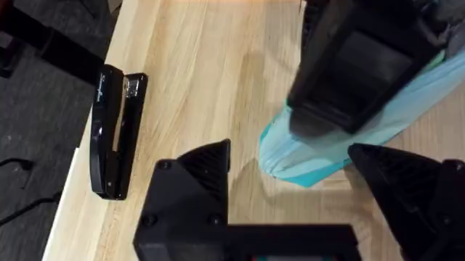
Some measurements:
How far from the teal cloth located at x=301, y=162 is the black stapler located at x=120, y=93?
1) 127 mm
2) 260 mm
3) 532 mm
2
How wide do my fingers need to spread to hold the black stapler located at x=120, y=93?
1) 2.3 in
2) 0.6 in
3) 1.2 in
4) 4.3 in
1
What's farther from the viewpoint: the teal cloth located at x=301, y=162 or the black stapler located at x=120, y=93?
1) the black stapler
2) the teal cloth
1
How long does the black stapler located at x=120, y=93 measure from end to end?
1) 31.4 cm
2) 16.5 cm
2
